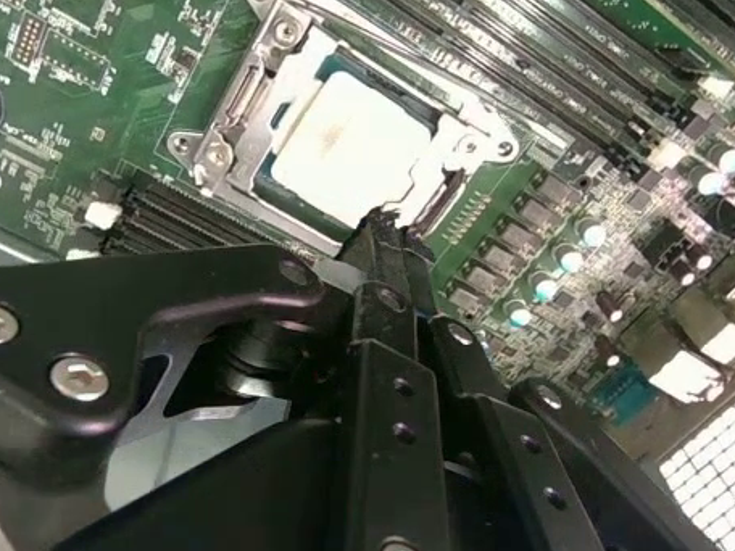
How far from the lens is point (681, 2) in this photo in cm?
19.4

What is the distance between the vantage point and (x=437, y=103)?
0.20 meters

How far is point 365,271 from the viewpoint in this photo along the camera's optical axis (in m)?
0.14

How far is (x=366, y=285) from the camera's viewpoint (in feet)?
0.40

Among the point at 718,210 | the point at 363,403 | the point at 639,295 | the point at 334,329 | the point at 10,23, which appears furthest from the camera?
the point at 639,295

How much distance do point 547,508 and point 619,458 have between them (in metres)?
0.04

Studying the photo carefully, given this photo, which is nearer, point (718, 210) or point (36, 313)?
point (36, 313)

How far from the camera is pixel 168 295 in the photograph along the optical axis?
88 millimetres

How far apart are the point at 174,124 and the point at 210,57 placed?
1.01 inches

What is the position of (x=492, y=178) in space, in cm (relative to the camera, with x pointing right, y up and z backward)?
(4.3, 3.4, -22.6)

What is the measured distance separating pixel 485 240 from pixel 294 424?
16.5 cm

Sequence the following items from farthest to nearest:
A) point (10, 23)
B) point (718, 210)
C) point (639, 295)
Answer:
point (639, 295) → point (718, 210) → point (10, 23)

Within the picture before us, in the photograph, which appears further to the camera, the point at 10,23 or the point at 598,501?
the point at 10,23

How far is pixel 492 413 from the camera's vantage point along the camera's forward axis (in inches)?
3.83

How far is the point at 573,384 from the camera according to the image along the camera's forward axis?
274 millimetres

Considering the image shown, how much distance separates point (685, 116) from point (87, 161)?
7.66 inches

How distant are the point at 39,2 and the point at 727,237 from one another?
24.6cm

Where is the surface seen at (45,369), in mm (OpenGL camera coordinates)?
(-34, -10, -67)

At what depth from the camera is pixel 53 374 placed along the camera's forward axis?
6.7 centimetres

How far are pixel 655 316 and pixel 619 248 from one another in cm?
3.4

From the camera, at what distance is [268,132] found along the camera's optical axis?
8.10 inches

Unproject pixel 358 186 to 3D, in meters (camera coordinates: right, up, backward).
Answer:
(-0.003, 0.030, -0.215)

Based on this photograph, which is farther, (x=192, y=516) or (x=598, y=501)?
(x=598, y=501)
